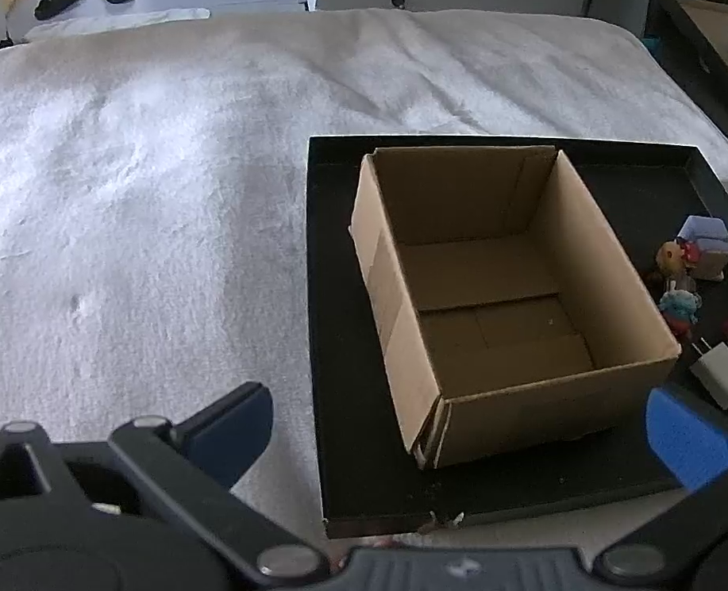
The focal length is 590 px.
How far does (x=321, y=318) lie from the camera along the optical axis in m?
0.441

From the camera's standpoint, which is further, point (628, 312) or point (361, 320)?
point (361, 320)

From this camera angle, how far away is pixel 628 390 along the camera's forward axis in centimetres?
33.0

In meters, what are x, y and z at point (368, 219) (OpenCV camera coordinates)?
(0.003, -0.053, 0.412)

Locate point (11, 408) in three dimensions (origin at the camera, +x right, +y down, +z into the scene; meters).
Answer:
(-0.271, 0.089, 0.387)

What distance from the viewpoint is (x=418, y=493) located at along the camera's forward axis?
35.5 cm

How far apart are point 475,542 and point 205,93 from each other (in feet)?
1.853

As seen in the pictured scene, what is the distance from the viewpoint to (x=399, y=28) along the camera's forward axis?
79.6 centimetres

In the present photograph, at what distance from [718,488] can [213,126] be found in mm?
617

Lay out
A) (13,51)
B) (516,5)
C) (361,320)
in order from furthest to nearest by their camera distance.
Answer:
(516,5) > (13,51) > (361,320)

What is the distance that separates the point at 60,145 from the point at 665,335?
2.074 feet

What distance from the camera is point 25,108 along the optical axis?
65.6 centimetres

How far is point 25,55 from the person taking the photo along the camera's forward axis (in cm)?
74.2

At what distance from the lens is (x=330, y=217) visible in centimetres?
51.0

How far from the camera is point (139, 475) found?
83 millimetres

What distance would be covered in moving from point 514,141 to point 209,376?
0.361m

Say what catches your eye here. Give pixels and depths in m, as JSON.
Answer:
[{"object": "lilac toy chair", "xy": [707, 246], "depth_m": 0.464}, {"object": "empty cardboard box", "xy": [501, 297], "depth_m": 0.454}, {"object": "black tray", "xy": [334, 321], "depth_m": 0.440}, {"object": "white charger", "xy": [723, 375], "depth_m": 0.405}, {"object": "white bed", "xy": [72, 226], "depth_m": 0.507}]

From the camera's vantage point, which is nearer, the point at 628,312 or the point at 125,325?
the point at 628,312
